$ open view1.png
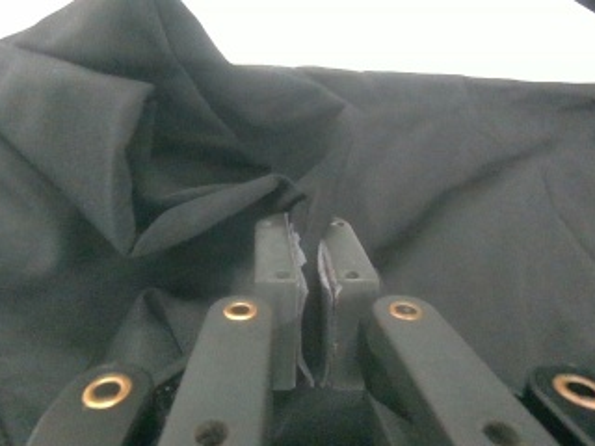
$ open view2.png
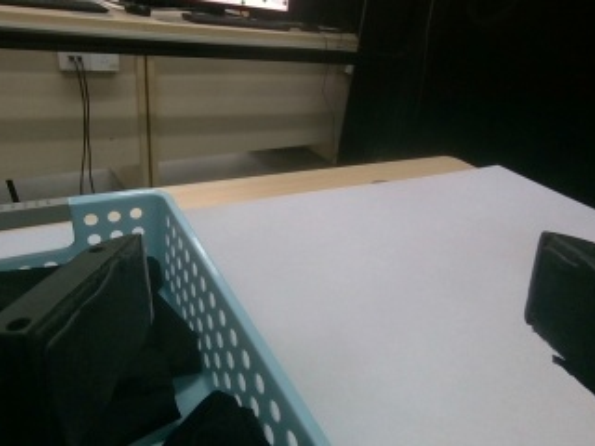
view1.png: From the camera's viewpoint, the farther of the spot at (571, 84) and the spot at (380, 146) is the spot at (571, 84).
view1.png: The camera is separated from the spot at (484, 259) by 7.3 inches.
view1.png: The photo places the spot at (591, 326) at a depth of 7.1 inches.
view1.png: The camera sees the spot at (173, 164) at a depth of 6.2 inches.
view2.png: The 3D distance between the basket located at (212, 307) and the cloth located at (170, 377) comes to 1.9 inches.
